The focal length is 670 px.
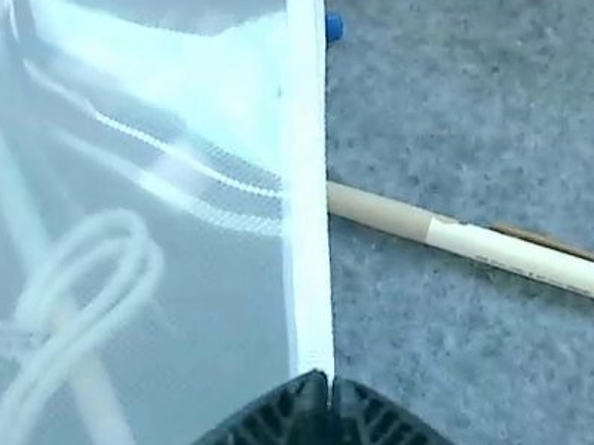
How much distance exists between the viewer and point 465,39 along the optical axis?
26.9cm

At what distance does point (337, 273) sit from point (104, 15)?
124 millimetres

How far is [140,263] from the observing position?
0.225m

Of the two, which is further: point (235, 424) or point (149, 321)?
point (149, 321)

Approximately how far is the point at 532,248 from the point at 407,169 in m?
0.055

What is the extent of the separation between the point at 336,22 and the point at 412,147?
62mm

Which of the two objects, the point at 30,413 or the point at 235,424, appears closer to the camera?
the point at 235,424

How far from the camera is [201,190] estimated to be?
0.760 ft

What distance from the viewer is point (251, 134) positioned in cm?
23.6

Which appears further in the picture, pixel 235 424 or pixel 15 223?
pixel 15 223

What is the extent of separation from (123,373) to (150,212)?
2.11 inches

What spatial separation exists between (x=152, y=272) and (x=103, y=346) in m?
0.027

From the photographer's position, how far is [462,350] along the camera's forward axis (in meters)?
0.212

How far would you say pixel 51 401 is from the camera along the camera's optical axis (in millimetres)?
211

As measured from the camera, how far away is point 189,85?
0.807ft

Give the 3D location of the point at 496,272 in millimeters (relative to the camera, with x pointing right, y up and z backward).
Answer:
(68, -17, -223)

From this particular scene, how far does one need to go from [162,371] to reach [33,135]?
97 millimetres

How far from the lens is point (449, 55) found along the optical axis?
267mm

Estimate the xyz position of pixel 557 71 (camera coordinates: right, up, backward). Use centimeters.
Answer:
(10.1, 5.9, -25.6)

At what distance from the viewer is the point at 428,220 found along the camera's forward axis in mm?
226

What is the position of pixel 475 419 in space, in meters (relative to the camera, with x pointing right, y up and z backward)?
(0.056, -0.062, -0.202)

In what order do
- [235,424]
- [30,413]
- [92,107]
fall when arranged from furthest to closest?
[92,107] > [30,413] > [235,424]

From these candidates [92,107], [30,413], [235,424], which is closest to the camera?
[235,424]
